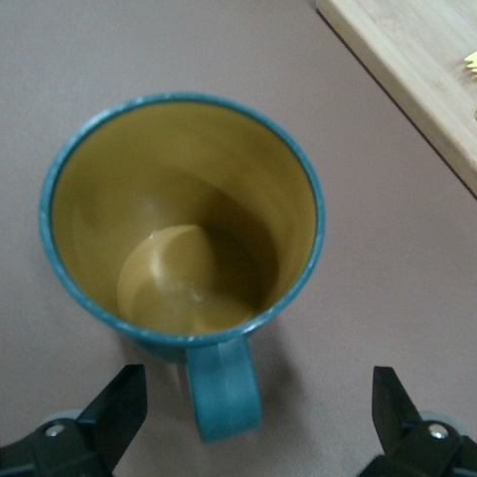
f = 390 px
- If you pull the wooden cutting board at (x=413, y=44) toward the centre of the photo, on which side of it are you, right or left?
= left
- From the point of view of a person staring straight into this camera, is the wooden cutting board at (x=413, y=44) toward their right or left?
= left
